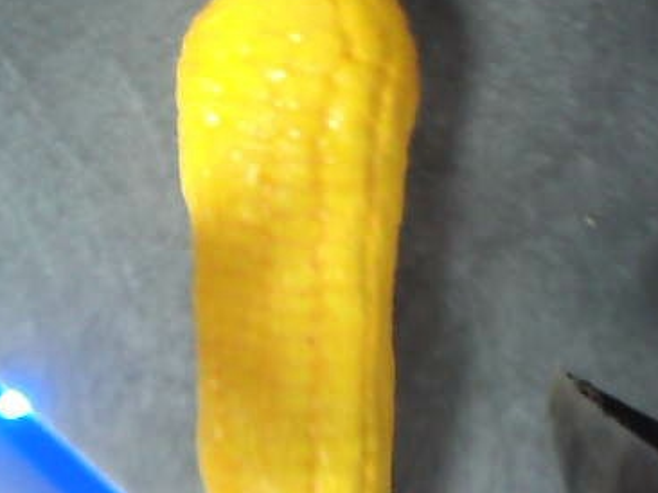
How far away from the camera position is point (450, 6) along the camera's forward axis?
0.165 meters

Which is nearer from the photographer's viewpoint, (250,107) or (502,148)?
(250,107)

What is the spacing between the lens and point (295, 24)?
13.0 cm

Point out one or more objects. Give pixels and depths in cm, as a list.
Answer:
- cob (297, 274): 13.4 cm

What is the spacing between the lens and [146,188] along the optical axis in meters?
0.181

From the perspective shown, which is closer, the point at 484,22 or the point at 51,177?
the point at 484,22

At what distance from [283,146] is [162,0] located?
0.064 m

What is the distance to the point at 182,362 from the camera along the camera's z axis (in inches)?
7.30

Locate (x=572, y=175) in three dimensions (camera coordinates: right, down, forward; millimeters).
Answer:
(49, -14, 165)

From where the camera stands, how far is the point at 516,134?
166 mm

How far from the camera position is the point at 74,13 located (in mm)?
179

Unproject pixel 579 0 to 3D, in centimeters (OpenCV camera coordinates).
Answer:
(4.9, -4.8, 16.1)

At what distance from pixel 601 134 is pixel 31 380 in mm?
140

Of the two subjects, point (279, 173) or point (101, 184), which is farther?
point (101, 184)

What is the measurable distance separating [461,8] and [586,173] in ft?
0.137

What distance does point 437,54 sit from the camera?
0.166 meters

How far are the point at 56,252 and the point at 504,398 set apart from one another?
0.106 meters

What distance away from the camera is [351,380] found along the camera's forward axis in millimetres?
137
